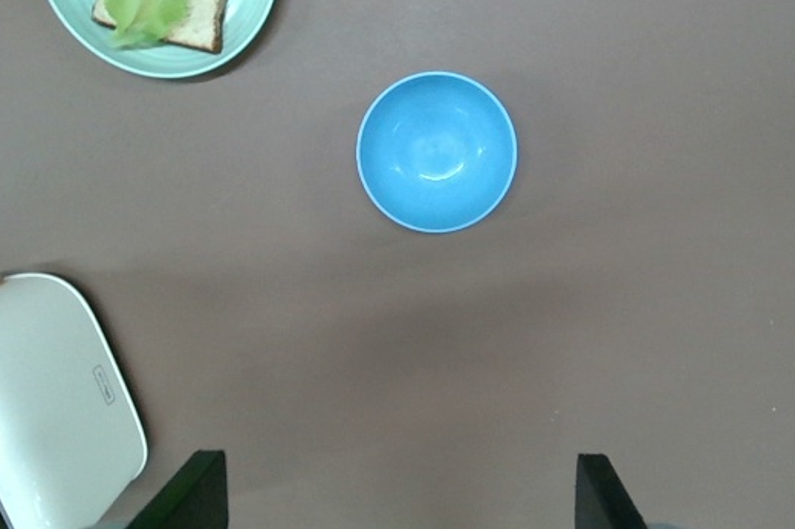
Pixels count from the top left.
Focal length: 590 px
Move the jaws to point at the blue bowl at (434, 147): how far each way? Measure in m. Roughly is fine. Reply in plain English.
To center the blue bowl at (434, 147) on the tool axis, the gripper moves 0.00 m to the right and 0.11 m up.
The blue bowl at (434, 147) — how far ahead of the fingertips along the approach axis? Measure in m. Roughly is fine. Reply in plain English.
Ignoring sideways offset, the blue bowl at (434, 147) is ahead of the fingertips along the gripper's axis by 0.39 m.
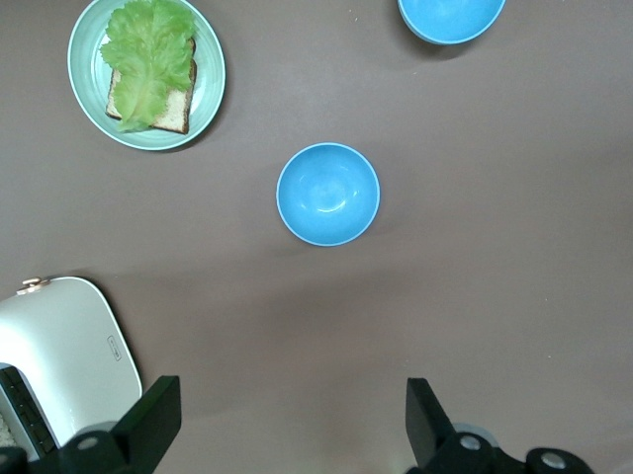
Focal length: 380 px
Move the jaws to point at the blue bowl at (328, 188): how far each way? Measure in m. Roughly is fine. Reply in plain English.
To center the blue bowl at (328, 188) on the tool axis, the gripper moves 0.02 m to the right and 0.10 m up.
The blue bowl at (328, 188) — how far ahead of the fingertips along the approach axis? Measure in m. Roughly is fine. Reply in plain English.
Ignoring sideways offset, the blue bowl at (328, 188) is ahead of the fingertips along the gripper's axis by 0.39 m.
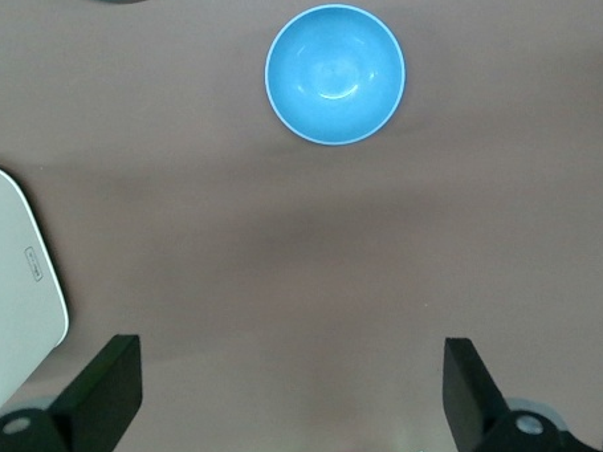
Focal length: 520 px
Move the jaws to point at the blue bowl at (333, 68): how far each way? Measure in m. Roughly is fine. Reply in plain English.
To center the blue bowl at (333, 68) on the tool axis, the gripper moves 0.02 m to the right and 0.12 m up.
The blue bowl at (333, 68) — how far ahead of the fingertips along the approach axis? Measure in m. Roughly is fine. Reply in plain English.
Ignoring sideways offset, the blue bowl at (333, 68) is ahead of the fingertips along the gripper's axis by 0.38 m.
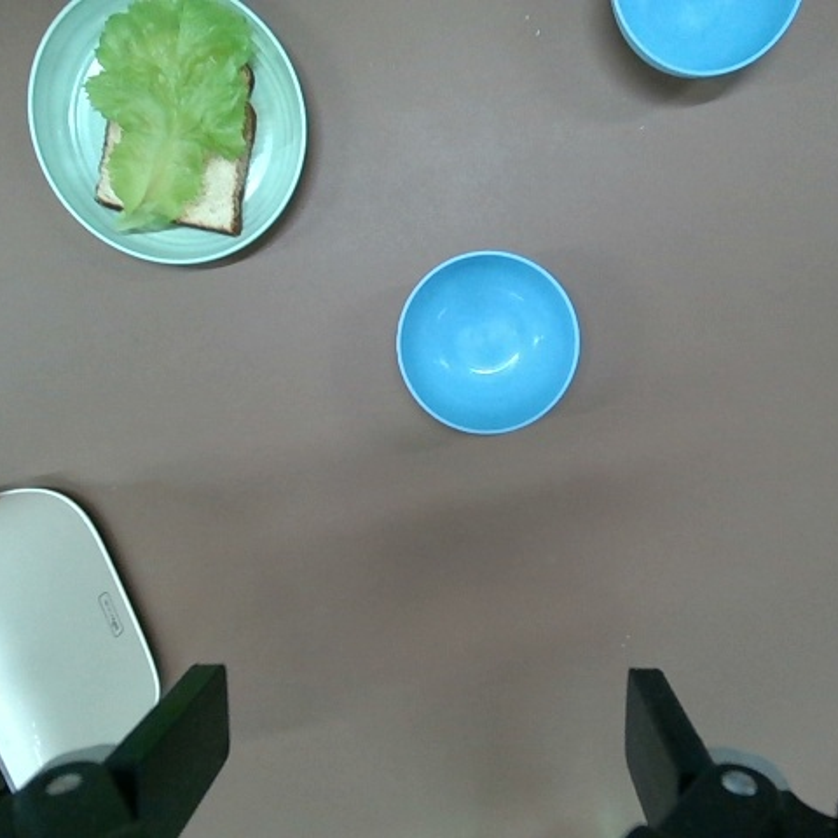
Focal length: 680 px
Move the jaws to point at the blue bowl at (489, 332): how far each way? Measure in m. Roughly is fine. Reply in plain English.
To center the blue bowl at (489, 332) on the tool axis, the gripper moves 0.02 m to the right and 0.10 m up.
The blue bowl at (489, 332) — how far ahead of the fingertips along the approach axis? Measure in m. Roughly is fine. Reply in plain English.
Ignoring sideways offset, the blue bowl at (489, 332) is ahead of the fingertips along the gripper's axis by 0.39 m.
